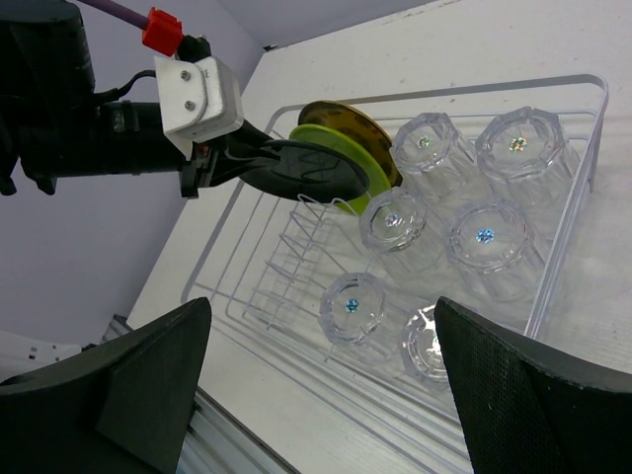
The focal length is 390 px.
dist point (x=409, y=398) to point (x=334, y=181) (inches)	9
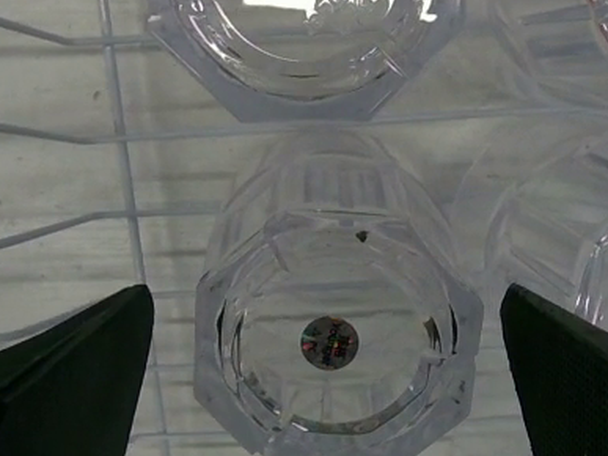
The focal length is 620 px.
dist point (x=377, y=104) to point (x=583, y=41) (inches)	2
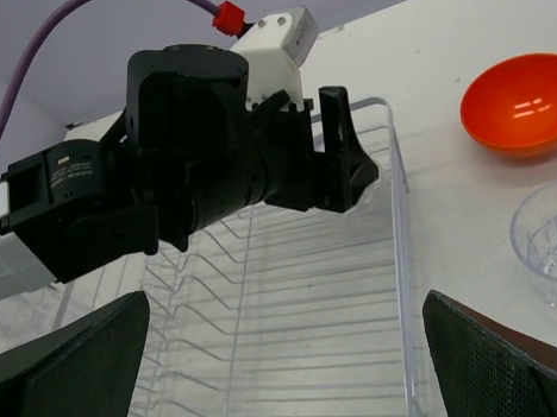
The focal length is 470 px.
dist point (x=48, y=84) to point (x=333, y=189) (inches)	33
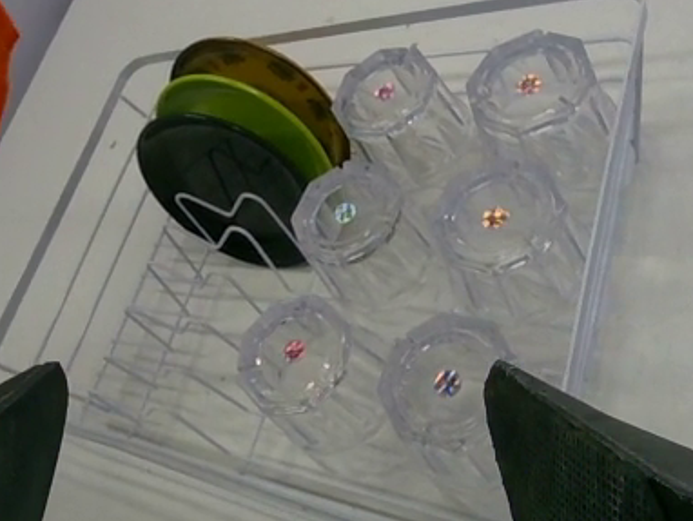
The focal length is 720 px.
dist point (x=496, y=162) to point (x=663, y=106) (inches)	6
